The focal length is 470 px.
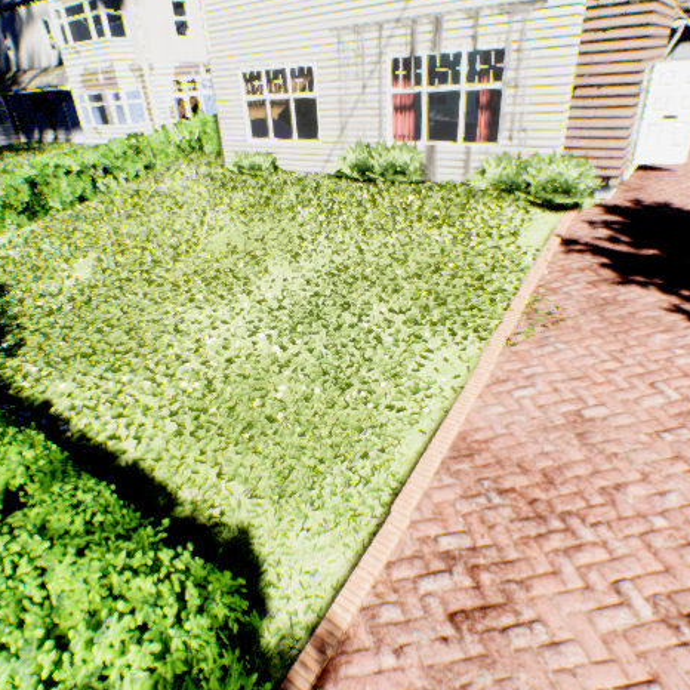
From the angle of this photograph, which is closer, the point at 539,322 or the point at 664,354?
the point at 664,354

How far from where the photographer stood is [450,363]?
6.32 m

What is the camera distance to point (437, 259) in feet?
28.8

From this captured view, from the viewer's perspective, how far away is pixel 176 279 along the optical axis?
938 centimetres

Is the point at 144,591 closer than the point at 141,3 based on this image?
Yes

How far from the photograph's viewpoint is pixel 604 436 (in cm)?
520

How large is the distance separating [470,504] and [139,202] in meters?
13.5

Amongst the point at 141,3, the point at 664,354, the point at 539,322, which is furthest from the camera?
the point at 141,3

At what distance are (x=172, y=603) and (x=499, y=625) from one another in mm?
2617

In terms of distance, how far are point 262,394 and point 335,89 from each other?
370 inches

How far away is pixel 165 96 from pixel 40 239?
12886mm

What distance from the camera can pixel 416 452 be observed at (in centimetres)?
539

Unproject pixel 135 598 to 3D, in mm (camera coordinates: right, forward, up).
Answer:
(-1111, 2516, -1337)

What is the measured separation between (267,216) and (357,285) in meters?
4.00

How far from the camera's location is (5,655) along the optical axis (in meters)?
2.27

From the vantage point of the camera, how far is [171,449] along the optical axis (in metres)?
5.68

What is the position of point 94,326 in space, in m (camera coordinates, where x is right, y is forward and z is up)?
(-4.51, 8.27, 0.34)

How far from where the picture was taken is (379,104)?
11.6m

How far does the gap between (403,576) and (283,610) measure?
1066 mm

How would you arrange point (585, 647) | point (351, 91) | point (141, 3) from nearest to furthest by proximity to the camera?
point (585, 647) < point (351, 91) < point (141, 3)

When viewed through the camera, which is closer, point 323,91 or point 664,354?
point 664,354

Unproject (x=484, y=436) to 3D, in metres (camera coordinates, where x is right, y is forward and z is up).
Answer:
(1.53, 5.37, -1.00)

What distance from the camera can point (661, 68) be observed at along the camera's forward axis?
35.6ft
